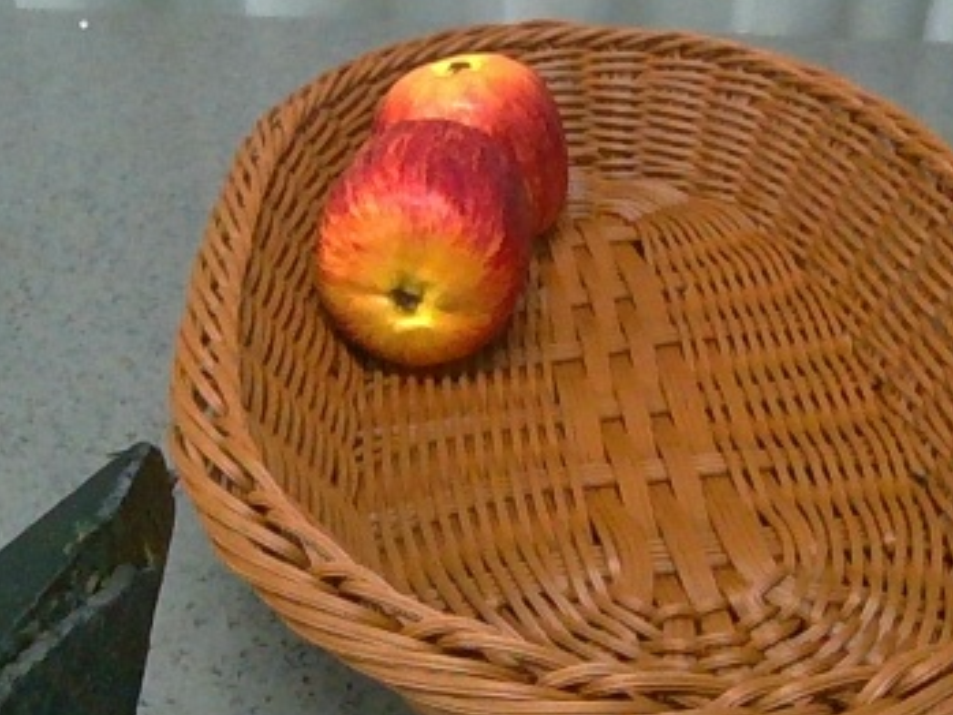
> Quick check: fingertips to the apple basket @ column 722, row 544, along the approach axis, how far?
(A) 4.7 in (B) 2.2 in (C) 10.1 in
A
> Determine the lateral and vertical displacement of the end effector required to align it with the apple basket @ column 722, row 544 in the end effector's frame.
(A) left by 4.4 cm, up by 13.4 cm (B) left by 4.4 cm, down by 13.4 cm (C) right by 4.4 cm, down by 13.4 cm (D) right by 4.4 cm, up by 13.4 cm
C
